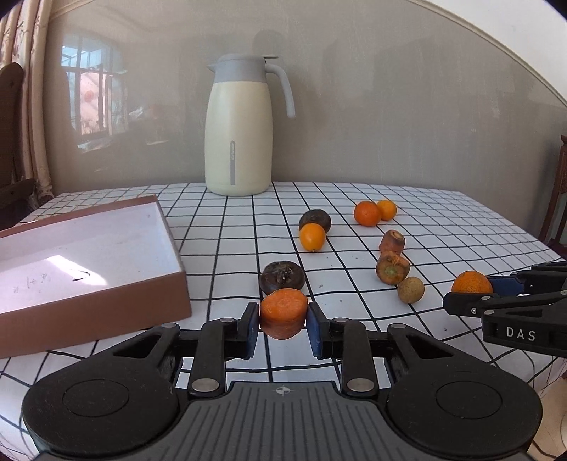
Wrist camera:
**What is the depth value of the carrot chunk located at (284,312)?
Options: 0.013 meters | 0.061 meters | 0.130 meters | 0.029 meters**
0.130 meters

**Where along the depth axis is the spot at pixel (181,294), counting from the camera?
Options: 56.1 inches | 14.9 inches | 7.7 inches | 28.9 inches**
7.7 inches

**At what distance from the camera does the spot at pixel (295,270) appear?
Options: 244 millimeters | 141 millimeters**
244 millimeters

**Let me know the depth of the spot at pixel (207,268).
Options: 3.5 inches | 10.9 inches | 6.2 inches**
10.9 inches

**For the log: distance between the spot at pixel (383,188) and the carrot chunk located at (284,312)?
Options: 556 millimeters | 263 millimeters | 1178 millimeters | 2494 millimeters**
556 millimeters

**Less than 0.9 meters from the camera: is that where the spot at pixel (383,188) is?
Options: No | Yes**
Yes

